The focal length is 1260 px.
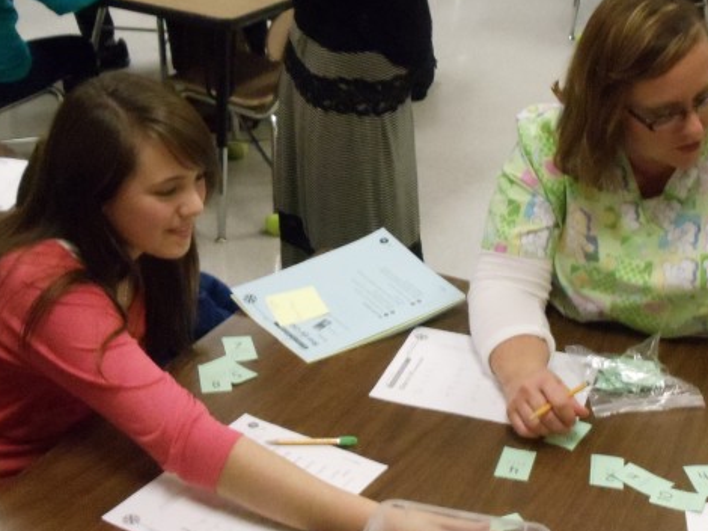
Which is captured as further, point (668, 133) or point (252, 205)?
point (252, 205)

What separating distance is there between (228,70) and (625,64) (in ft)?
7.08

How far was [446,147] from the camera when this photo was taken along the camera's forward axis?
464 cm

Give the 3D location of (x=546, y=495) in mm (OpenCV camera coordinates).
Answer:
(232, 277, 1525)

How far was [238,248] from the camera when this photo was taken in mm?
3864

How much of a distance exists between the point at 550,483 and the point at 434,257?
7.49 feet

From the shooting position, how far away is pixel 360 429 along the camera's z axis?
5.42 feet

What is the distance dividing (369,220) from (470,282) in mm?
777

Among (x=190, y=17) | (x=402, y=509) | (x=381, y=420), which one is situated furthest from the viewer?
(x=190, y=17)

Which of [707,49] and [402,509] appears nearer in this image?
[402,509]

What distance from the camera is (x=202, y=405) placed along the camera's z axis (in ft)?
5.14

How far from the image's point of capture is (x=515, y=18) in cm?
615

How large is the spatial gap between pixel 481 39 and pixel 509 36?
0.16 meters

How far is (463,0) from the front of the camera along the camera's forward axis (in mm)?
6410

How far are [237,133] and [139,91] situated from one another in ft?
9.18

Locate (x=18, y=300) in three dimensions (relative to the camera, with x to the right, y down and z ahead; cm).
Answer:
(-42, 4, 163)

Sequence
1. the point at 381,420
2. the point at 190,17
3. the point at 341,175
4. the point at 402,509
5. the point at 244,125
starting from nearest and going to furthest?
the point at 402,509 < the point at 381,420 < the point at 341,175 < the point at 190,17 < the point at 244,125

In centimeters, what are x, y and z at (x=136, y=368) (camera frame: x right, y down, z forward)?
(-26, 12, 155)

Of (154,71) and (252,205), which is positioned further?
(154,71)

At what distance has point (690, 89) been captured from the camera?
1717 millimetres

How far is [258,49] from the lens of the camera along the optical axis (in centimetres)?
443

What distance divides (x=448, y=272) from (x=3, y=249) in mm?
2167

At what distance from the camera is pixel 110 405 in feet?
5.08
